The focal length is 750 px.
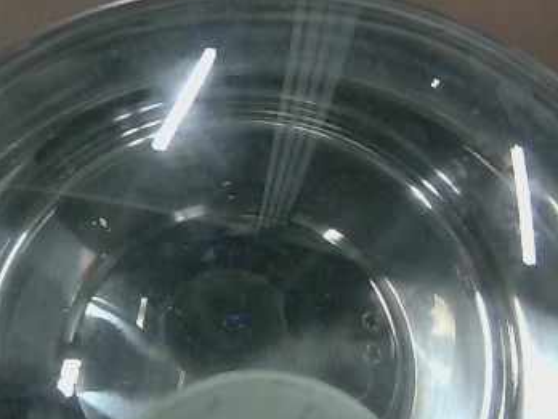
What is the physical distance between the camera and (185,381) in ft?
0.763

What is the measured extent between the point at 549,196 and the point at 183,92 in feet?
0.326

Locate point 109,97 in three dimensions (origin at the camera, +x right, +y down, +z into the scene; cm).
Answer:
(-4.4, -2.9, 19.2)

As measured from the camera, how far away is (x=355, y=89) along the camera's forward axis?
0.666 feet

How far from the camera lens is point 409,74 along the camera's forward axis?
0.650ft

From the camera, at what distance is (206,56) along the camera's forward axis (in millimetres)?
192

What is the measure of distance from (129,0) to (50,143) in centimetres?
4.2

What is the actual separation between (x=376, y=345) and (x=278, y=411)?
0.091 m

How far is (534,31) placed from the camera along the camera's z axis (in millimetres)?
324

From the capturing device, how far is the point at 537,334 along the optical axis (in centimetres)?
22.0

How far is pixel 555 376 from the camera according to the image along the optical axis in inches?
8.60

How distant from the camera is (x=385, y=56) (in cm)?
19.6

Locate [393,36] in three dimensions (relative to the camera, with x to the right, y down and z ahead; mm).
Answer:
(28, -43, 193)

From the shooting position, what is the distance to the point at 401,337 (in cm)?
24.5

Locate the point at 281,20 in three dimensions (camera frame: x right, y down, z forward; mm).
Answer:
(0, -47, 191)
